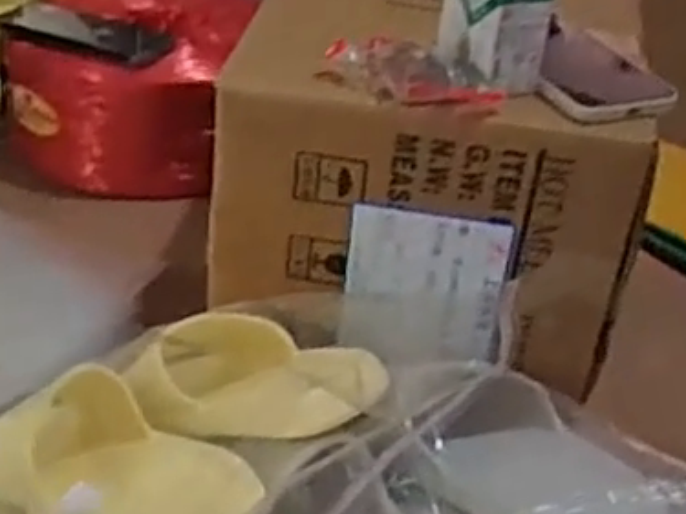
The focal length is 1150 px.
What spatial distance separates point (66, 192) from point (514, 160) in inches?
20.69

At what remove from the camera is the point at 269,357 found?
723 millimetres

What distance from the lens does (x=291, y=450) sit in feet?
2.035

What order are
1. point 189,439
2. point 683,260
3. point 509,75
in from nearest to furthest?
point 189,439
point 509,75
point 683,260

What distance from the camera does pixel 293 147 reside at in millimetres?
737

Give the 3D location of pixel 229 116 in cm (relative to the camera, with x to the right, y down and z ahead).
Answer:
(-7.2, -8.9, 73.5)

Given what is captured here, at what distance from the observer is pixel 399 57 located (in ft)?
2.325

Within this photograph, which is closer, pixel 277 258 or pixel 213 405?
pixel 213 405

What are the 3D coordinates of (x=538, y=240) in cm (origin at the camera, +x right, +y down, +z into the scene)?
(12.5, -1.0, 74.6)

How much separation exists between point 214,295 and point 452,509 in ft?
0.813

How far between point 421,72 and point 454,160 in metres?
0.059

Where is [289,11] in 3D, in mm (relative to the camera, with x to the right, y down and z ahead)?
(-37, -169, 811)

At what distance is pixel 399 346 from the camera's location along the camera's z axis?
0.794 m

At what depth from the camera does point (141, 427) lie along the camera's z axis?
0.684m

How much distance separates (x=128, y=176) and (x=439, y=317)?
404 mm

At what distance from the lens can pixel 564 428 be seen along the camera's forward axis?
695 millimetres

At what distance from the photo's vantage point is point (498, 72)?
718 millimetres

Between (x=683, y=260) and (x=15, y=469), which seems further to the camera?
(x=683, y=260)

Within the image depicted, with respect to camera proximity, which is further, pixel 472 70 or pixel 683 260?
pixel 683 260

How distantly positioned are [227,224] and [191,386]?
115mm

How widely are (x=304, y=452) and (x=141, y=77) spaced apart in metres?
0.503

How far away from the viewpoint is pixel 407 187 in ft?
2.426

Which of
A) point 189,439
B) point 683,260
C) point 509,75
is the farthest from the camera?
point 683,260
